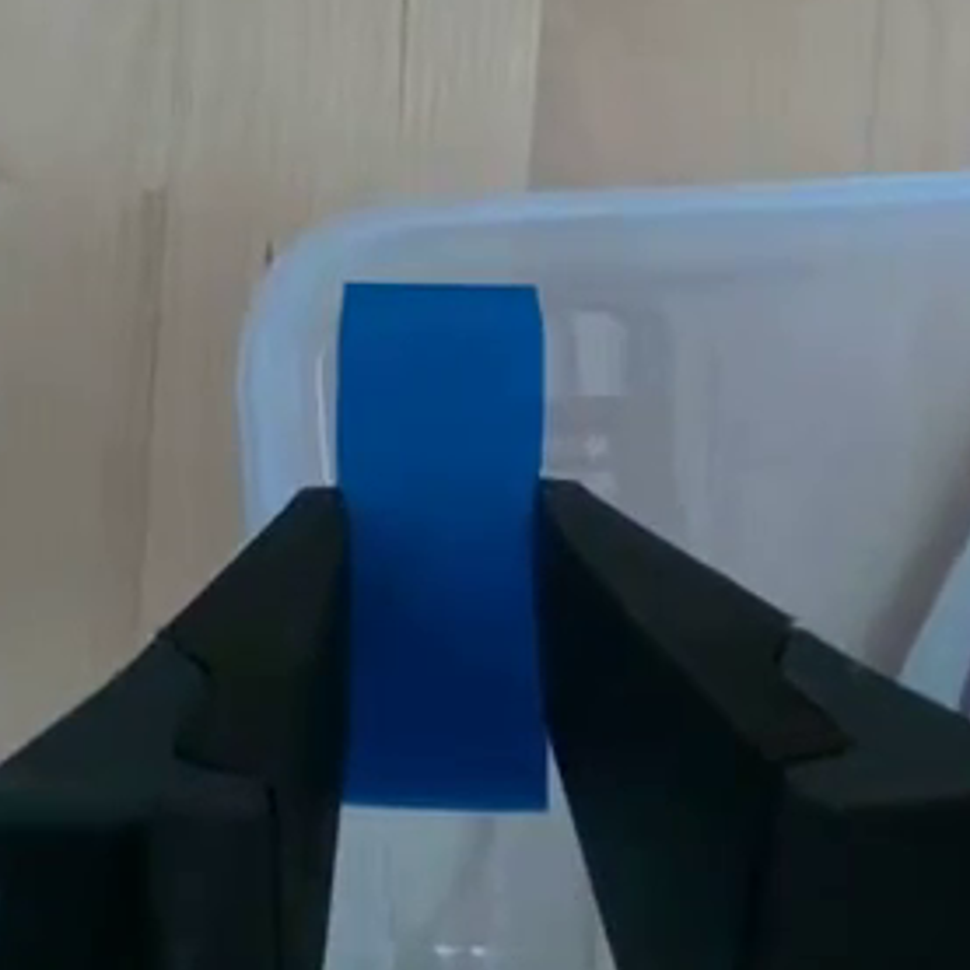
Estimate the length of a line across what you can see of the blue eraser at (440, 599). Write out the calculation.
True size ≈ 4.7 cm
Edge pixels: (438, 288), (442, 806)
Apparent size = √((442 - 438)² + (806 - 288)²) = 518 px
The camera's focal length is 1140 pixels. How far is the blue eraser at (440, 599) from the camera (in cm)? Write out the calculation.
Distance from the camera = focal length × true size / apparent size = 1140 × 4.7 / 518 = 10.3 cm
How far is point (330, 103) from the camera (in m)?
0.14
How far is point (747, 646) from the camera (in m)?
0.07
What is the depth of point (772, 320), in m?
0.15
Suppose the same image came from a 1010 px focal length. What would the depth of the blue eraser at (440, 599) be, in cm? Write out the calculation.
Distance from the camera = focal length × true size / apparent size = 1010 × 4.7 / 518 = 9.2 cm
